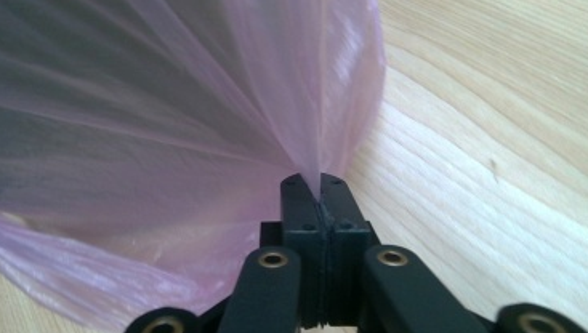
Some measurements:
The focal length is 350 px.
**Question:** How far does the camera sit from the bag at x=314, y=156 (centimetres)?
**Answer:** 13.6 centimetres

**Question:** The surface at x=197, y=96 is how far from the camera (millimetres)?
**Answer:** 169 millimetres

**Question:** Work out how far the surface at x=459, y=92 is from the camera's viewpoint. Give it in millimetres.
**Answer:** 171 millimetres

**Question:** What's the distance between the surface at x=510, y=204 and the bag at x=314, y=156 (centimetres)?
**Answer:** 8.2 centimetres

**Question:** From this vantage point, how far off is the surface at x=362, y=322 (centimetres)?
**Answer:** 7.4 centimetres

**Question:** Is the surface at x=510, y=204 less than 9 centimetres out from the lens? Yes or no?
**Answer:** no

